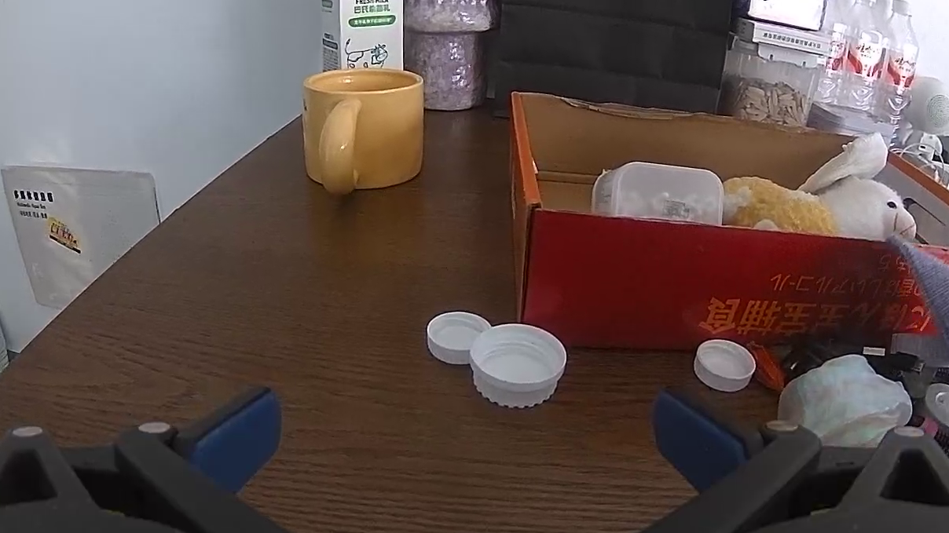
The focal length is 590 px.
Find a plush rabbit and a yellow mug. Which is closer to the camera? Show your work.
Plush rabbit: pixel (840, 200), depth ≈ 29.4 cm
Yellow mug: pixel (360, 118), depth ≈ 40.4 cm
Compare the depths: 29.4 < 40.4
Closer: plush rabbit
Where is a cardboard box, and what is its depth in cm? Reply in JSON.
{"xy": [600, 281], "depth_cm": 25.1}
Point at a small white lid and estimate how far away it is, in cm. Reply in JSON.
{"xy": [723, 363], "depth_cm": 24.9}
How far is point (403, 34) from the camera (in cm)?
63.6
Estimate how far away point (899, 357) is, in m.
0.228
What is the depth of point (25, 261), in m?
0.993
